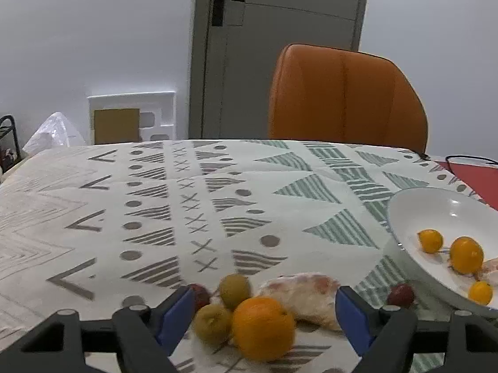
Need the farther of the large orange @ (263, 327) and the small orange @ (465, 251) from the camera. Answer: Depth comparison of the large orange @ (263, 327) and the small orange @ (465, 251): the farther is the small orange.
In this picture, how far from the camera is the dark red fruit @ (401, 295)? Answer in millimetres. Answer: In this image, the depth of the dark red fruit @ (401, 295) is roughly 246 millimetres.
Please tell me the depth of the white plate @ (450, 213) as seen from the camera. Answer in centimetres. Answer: The distance between the lens and the white plate @ (450, 213) is 36.4 centimetres.
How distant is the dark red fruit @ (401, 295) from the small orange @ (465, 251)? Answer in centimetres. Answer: From the small orange @ (465, 251) to the dark red fruit @ (401, 295) it is 9.8 centimetres.
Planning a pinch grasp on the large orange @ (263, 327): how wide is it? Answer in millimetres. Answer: To fit around the large orange @ (263, 327), the fingers should spread 40 millimetres.
